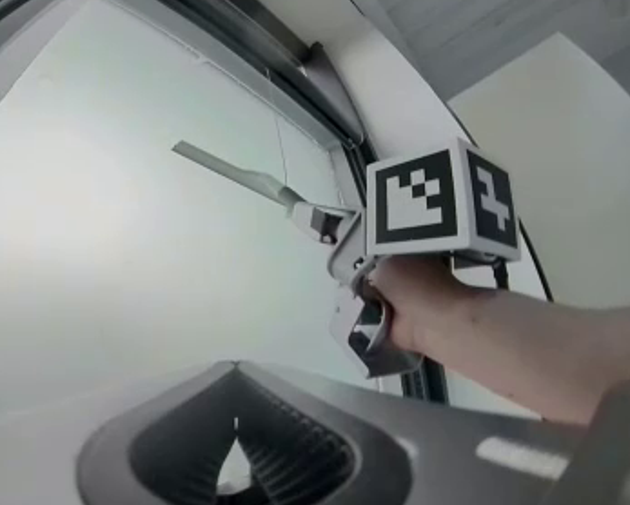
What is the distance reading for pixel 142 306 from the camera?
0.217 meters

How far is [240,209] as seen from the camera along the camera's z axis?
38.7 centimetres

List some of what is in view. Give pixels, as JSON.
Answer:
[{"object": "squeegee blade", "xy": [229, 168]}]

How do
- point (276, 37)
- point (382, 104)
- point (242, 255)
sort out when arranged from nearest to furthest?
point (242, 255), point (382, 104), point (276, 37)

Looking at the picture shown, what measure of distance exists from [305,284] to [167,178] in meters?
0.273

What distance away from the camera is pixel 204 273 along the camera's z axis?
11.52 inches

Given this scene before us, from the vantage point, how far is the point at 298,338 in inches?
15.46

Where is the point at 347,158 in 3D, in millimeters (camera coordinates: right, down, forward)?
(100, -265, 772)

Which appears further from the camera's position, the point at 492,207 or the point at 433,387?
the point at 433,387

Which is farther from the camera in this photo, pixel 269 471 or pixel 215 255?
pixel 215 255

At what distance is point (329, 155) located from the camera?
80.5 cm

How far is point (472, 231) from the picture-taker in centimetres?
13.9

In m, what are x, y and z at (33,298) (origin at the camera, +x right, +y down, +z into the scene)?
(-0.209, 0.041, 0.137)

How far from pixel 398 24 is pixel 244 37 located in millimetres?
1437

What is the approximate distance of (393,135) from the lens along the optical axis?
0.808 metres

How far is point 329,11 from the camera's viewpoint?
987mm

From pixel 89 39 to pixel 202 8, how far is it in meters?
0.222

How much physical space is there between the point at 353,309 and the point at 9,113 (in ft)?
1.214
